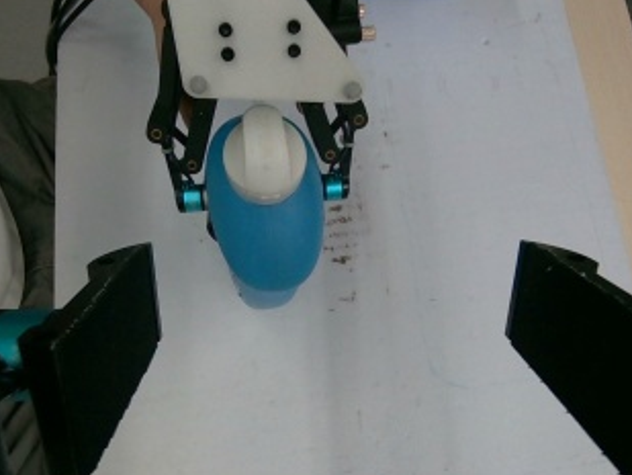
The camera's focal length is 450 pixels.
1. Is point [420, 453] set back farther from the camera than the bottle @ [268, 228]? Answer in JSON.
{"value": true}
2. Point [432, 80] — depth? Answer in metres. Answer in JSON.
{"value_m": 0.436}
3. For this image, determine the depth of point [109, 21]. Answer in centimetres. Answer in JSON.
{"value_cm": 40.5}
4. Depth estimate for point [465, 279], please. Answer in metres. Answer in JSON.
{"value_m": 0.398}
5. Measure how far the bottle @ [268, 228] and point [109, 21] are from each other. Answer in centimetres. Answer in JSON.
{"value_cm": 33.3}
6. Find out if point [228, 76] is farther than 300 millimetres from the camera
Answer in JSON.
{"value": false}
